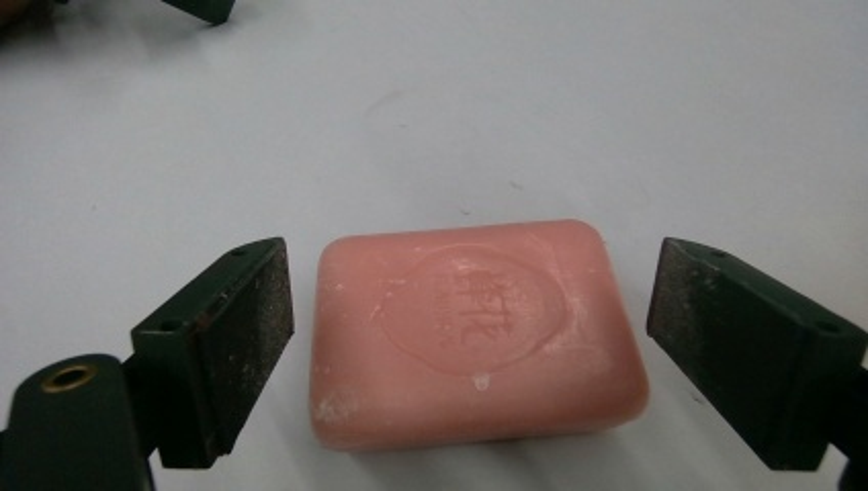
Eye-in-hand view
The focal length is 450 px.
the soap at (473,342) longest visible dimension ... 75 mm
the soap at (473,342) measured width ... 52 mm
the soap at (473,342) depth (from camera) ... 103 mm
